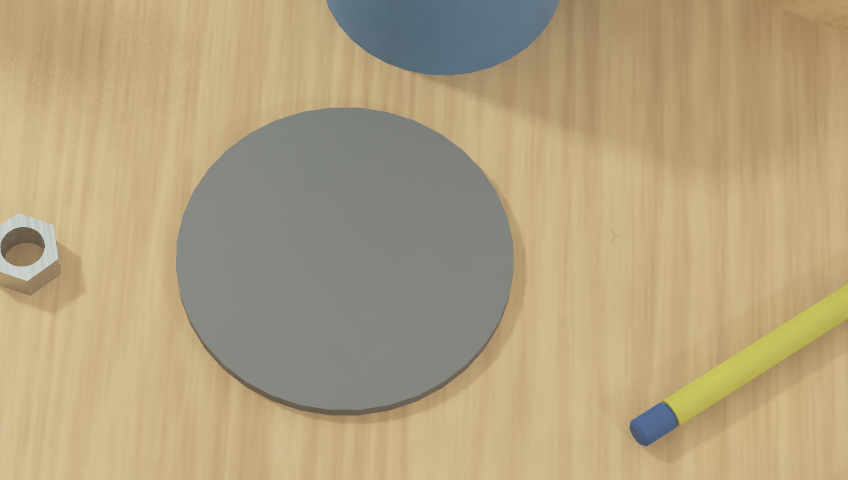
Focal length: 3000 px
### For this image, determine the depth of the coaster at (344,261). [cm]
86.9

### For this image, determine the depth of the nut at (36,271). [cm]
85.8

### For this image, determine the depth of the surface at (708,406). [cm]
85.1

### For this image, determine the depth of the surface at (279,205). [cm]
87.6

